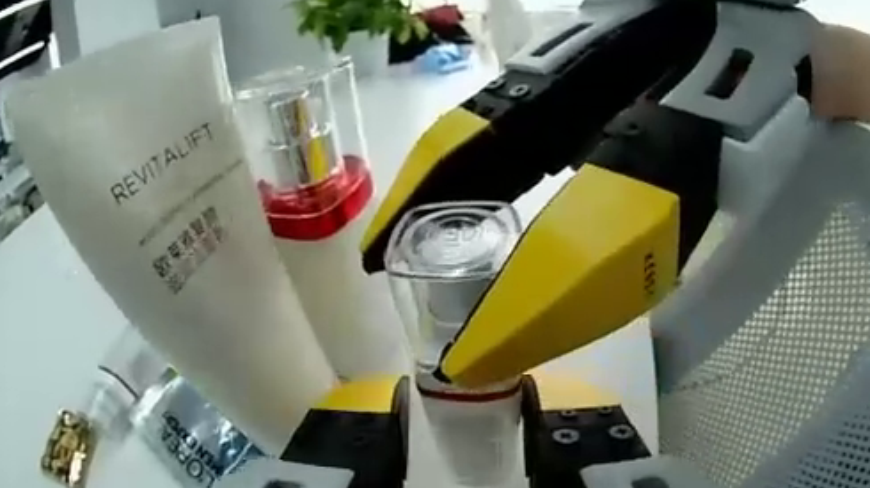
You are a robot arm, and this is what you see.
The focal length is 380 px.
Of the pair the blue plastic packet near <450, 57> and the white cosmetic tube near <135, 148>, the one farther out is the blue plastic packet.
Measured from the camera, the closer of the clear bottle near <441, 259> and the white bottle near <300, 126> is the clear bottle.
